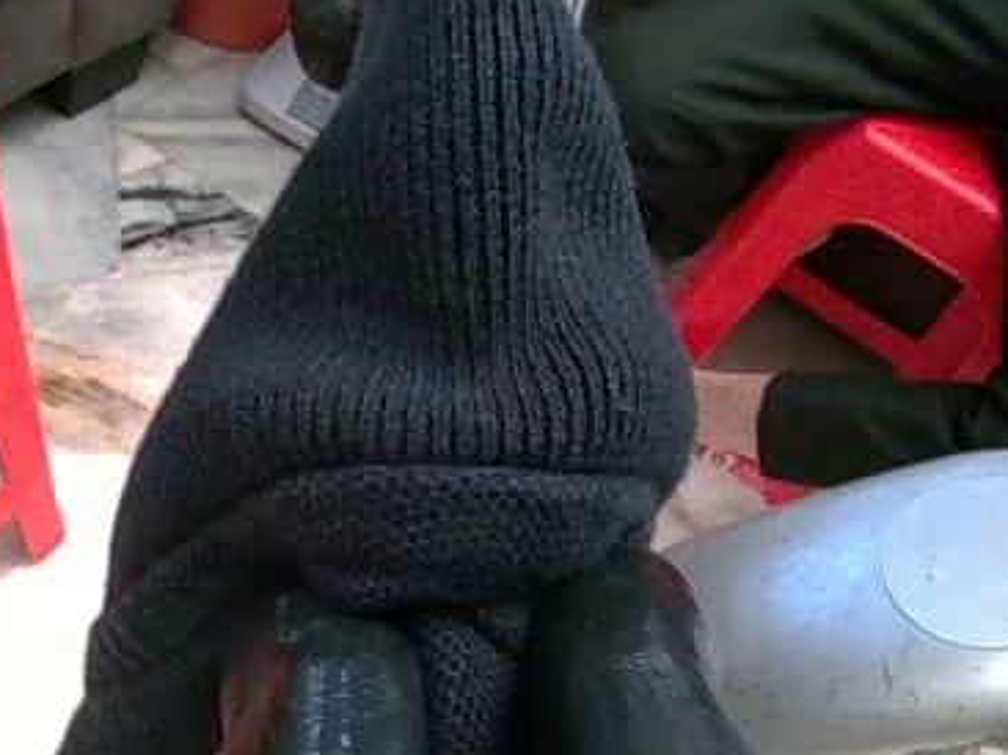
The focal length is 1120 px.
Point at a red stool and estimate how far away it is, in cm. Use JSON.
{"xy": [918, 183], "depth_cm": 88.4}
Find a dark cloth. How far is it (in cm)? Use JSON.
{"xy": [935, 6], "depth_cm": 83.4}
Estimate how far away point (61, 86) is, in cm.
119.3
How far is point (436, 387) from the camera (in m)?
0.082
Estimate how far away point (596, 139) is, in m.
0.085
